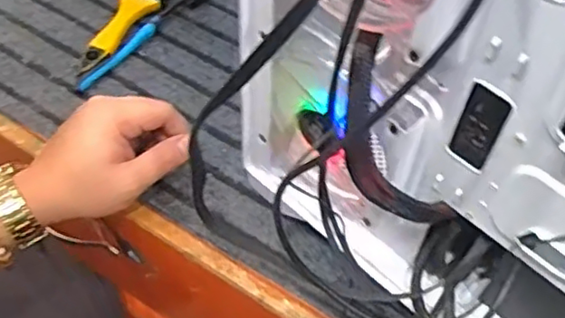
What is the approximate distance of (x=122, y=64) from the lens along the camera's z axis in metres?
0.625

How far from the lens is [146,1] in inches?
26.24

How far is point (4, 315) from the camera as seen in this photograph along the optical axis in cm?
63.5

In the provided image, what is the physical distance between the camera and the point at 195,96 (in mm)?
608

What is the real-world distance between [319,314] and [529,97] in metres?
0.253

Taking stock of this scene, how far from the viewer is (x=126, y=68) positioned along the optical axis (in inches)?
24.58

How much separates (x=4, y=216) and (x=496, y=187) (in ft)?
1.185

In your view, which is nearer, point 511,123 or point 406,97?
point 511,123

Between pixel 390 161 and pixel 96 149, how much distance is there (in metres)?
0.234

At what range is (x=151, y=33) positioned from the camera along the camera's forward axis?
65.4cm

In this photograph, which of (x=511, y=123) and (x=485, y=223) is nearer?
(x=511, y=123)

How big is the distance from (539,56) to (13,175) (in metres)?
0.400

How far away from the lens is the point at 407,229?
0.460 metres

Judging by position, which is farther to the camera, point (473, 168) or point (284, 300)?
point (284, 300)

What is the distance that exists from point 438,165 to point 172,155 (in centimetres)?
22.4

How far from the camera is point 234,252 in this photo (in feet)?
1.676

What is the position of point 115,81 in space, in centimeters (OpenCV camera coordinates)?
(-16.3, -7.6, 61.2)

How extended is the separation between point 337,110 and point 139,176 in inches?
7.89

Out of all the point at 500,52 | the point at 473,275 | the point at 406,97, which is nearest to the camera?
the point at 500,52

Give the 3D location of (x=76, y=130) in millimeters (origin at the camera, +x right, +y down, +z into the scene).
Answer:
(-161, -23, 491)

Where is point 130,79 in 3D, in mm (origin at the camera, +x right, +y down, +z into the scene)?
(-148, -79, 613)

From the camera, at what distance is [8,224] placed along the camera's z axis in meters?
0.485

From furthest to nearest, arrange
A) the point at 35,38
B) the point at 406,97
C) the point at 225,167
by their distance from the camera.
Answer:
the point at 35,38 > the point at 225,167 > the point at 406,97
